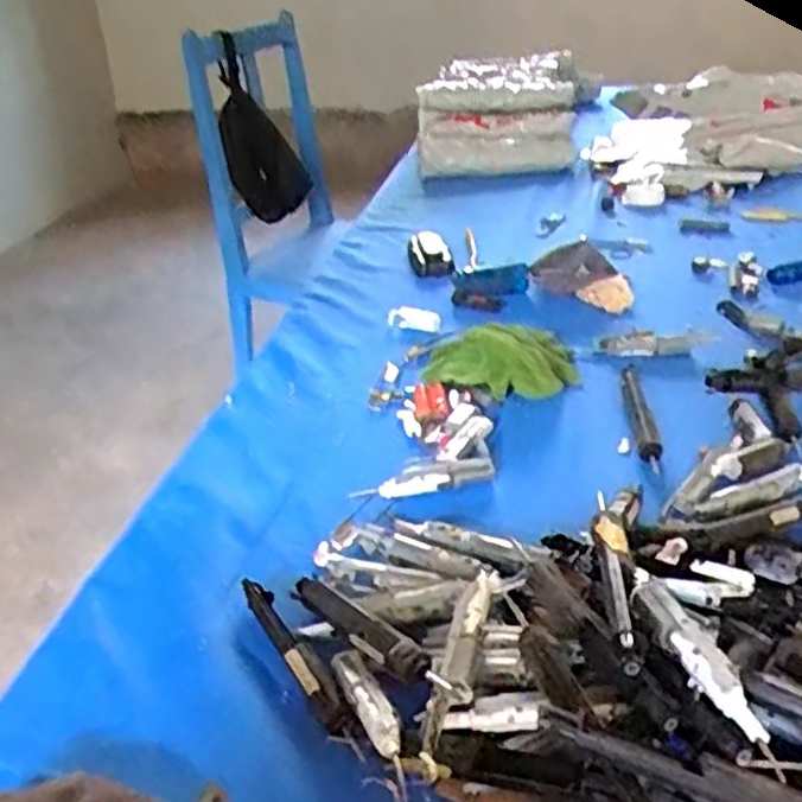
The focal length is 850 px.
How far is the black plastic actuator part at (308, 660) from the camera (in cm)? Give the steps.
Endpoints: (252, 580), (363, 761)
Actual size ≈ 13.2 cm
Size in the image = √((363 − 252)² + (761 − 580)²) = 212 px
Distance = focal length × actual size ÷ size in the image = 850 × 13.2 ÷ 212 = 52.9 cm
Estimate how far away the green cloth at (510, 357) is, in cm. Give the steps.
Endpoints: (422, 371), (578, 373)
Actual size ≈ 15.3 cm
Size in the image = √((578 − 422)² + (373 − 371)²) = 156 px
Distance = focal length × actual size ÷ size in the image = 850 × 15.3 ÷ 156 = 83.4 cm
